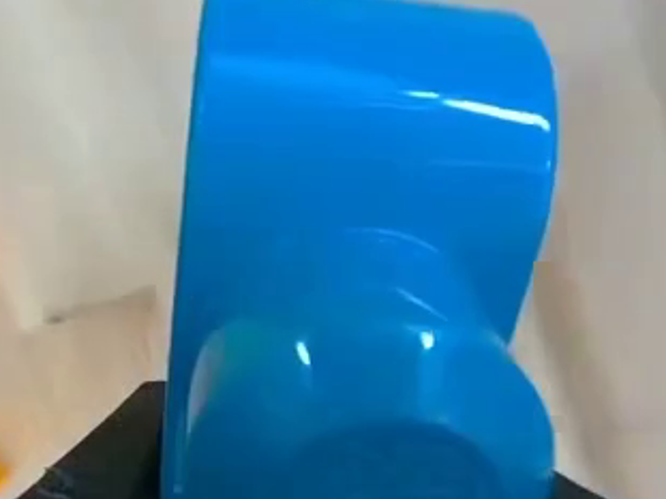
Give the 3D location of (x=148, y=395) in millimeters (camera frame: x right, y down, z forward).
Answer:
(-26, 21, 96)

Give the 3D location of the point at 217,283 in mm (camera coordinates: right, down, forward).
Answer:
(-11, 3, 62)

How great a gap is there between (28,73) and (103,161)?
0.031 m

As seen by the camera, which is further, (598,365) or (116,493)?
(598,365)

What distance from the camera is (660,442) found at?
19.4 centimetres

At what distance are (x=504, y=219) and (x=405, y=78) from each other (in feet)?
0.050

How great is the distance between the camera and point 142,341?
19.1cm

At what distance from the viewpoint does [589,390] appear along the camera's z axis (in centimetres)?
19.3

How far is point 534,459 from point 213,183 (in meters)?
0.034

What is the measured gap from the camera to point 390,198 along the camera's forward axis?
0.063m

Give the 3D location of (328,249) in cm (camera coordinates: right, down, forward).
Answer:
(-0.1, 0.0, 6.1)

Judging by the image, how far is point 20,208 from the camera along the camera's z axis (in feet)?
0.611

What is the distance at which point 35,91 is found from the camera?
182 mm

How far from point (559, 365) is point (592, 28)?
83 mm

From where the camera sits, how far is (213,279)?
62 millimetres

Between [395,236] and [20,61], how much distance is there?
15.6 centimetres

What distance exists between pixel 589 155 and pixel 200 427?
155 mm

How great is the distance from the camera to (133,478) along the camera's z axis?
0.068 meters

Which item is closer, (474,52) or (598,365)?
(474,52)

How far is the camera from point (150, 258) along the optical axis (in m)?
0.188

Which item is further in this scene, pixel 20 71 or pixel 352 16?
pixel 20 71
